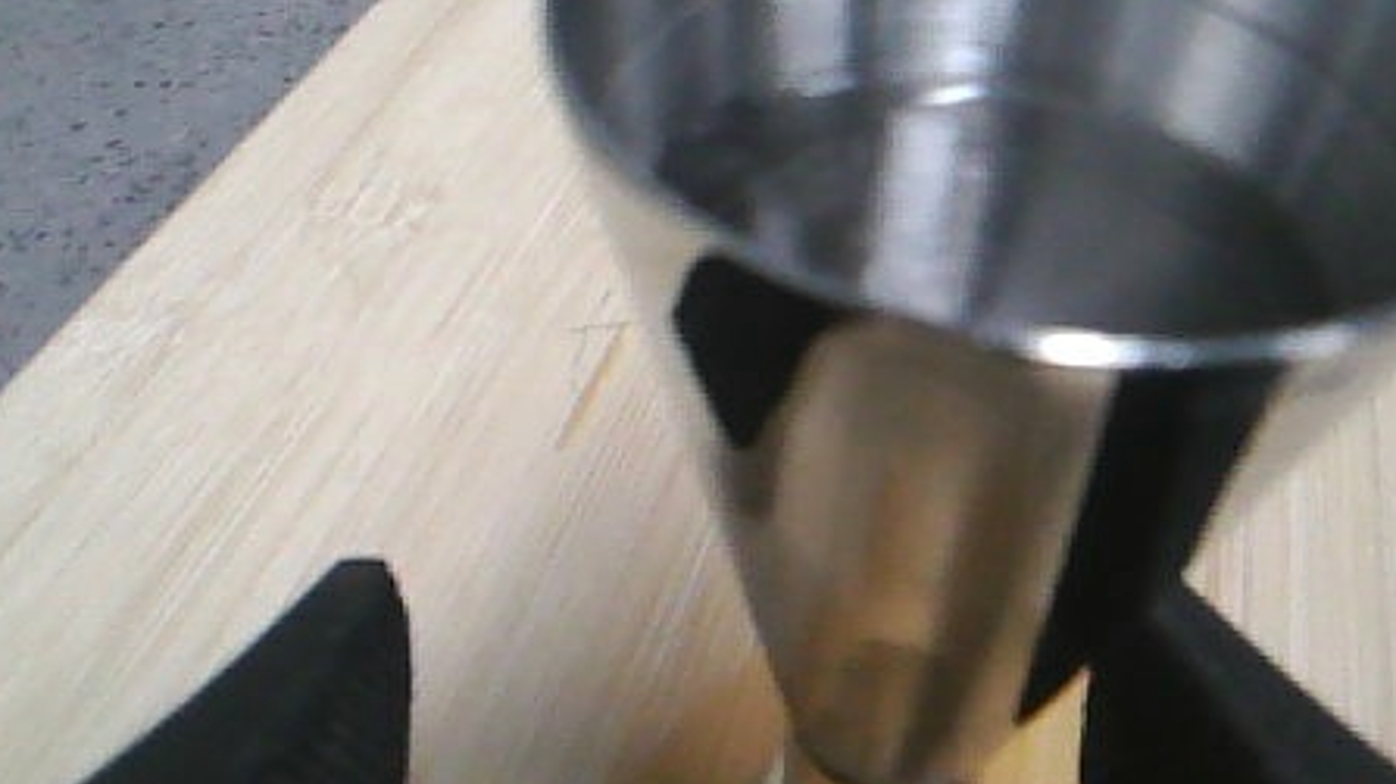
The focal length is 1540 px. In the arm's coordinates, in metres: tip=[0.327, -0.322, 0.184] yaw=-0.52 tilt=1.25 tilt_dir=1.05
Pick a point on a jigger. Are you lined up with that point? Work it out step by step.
Jigger: pixel (1041, 154)
Going straight down, the gripper lands at: (755, 671)
Gap right in the picture ≈ 0.016 m
Gap up in the picture ≈ 0.009 m
Picture right, in the arm's axes = (cos(yaw), sin(yaw)) = (cos(-0.52), sin(-0.52)) = (0.868, -0.497)
Picture up, in the arm's axes = (-sin(yaw), cos(yaw)) = (0.497, 0.868)
Move = gap right · picture right + gap up · picture up = 0.016 · (0.868, -0.497) + 0.009 · (0.497, 0.868) = (0.018, 0.000) m
Goal = tip + move = (0.327, -0.322) + (0.018, 0.000) = (0.345, -0.322) m
Length of the move = √(0.018² + 0.000²) = 0.018 m
Lined up (within 0.02 m)? 0.018 < 0.02, so yes
